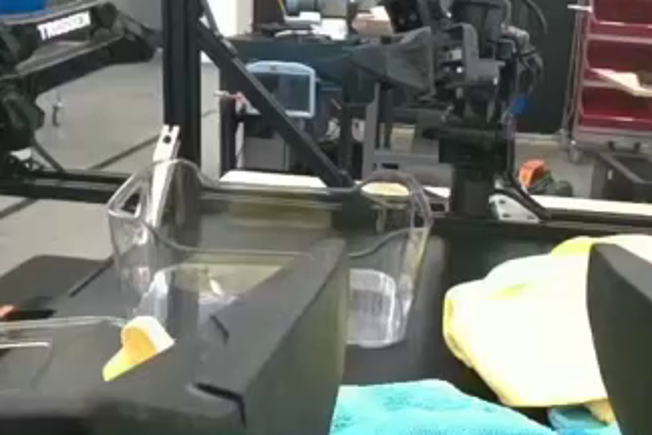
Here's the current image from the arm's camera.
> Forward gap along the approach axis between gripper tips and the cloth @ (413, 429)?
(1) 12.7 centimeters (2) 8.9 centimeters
(1)
